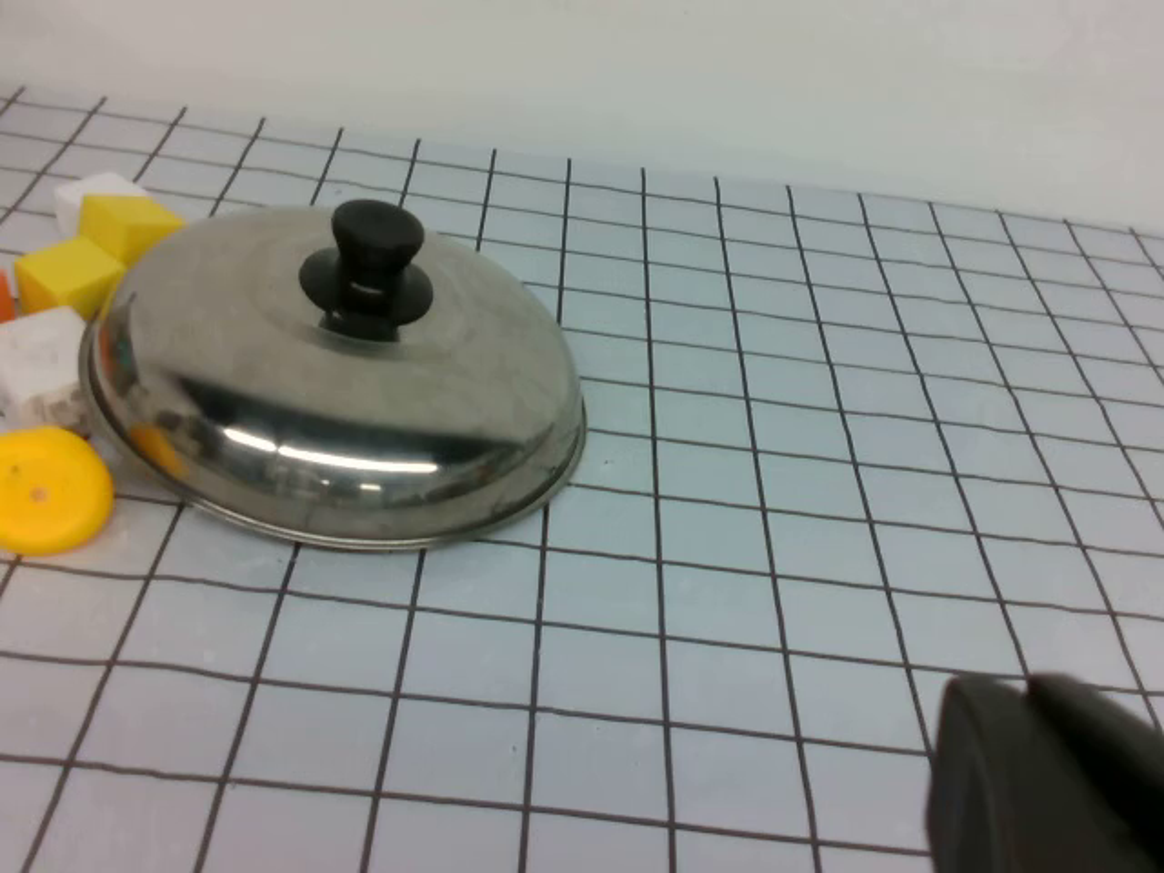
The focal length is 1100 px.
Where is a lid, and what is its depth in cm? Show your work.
Position in the image: (337, 375)
Edge pixels: (89, 403), (572, 357)
Apparent span = sqrt((572 - 89)^2 + (403 - 357)^2) = 485 px
Real span: about 20.5 cm
Depth = focal length * real span / apparent span = 1100 * 20.5 / 485 = 46.5 cm
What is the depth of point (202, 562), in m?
0.43
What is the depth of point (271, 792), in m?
0.36
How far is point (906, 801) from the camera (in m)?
0.40
